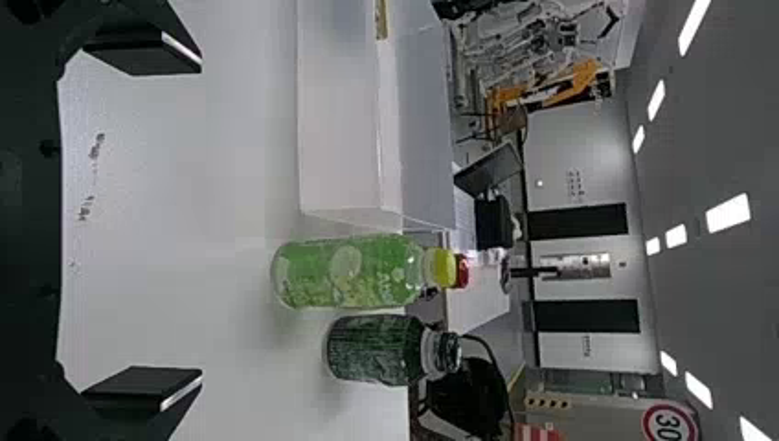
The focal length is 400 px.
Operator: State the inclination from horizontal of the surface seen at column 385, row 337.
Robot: 89 deg
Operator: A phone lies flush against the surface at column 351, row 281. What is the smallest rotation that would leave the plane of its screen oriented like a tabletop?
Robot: 87 deg
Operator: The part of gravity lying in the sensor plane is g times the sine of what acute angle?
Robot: 66 deg
